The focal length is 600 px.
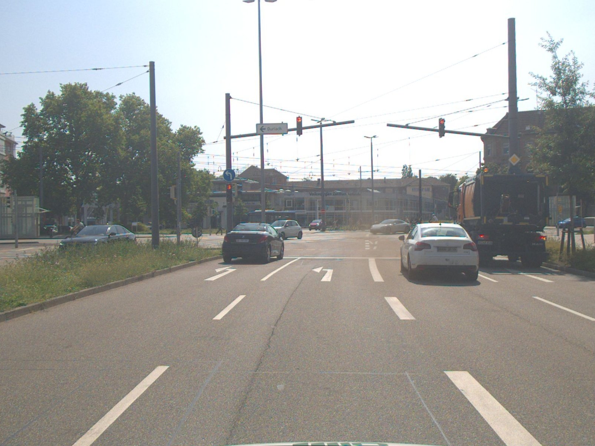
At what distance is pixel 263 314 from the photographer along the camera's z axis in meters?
9.80

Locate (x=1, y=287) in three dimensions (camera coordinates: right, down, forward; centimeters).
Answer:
(-520, 107, 1065)

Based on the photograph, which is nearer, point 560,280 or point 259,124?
point 560,280

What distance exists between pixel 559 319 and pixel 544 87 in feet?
44.5

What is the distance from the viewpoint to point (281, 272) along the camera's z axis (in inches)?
692

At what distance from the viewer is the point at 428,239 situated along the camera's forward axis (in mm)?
15352

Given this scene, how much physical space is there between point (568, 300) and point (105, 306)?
8812mm

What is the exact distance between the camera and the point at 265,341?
25.1ft

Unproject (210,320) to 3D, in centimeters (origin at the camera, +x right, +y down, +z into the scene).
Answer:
(-130, 140, 903)

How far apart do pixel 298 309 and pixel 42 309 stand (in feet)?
13.9

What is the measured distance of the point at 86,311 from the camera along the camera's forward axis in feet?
33.0

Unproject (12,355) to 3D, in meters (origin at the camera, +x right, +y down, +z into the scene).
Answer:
(-3.19, 1.42, 6.78)

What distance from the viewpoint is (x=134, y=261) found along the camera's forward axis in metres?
15.4

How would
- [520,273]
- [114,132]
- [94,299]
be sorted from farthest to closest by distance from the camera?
[114,132]
[520,273]
[94,299]

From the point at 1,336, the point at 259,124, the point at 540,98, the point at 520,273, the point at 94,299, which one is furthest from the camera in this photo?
the point at 259,124

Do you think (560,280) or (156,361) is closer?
(156,361)

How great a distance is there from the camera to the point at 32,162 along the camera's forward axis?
80137 millimetres

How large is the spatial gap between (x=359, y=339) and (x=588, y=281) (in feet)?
32.4

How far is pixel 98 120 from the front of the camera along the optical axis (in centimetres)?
7972

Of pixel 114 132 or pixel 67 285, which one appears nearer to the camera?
pixel 67 285

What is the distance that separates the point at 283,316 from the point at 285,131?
65.0 feet

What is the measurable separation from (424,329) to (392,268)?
1065 cm

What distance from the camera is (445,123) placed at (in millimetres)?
28781
